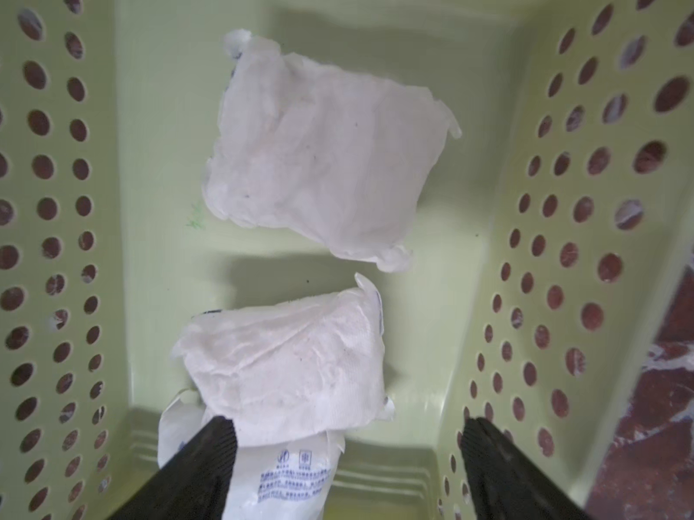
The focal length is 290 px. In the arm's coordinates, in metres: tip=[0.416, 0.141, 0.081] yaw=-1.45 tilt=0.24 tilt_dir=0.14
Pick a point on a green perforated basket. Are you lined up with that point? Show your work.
Green perforated basket: pixel (598, 96)
Spot straight below the gripper: (350, 355)
Offset right in the picture ≈ 0.087 m
Offset up in the picture ≈ 0.101 m
Picture right, in the arm's axes = (cos(yaw), sin(yaw)) = (cos(-1.45), sin(-1.45)) = (0.121, -0.993)
Picture up, in the arm's axes = (-sin(yaw), cos(yaw)) = (0.993, 0.121)
Move = offset right × picture right + offset up × picture up = 0.087 × (0.121, -0.993) + 0.101 × (0.993, 0.121) = (0.111, -0.074) m
Goal = tip + move = (0.416, 0.141) + (0.111, -0.074) = (0.527, 0.067) m
Length of the move = √(0.111² + (-0.074)²) = 0.133 m
Lined up (within 0.02 m)? 0.133 ≥ 0.02, so no
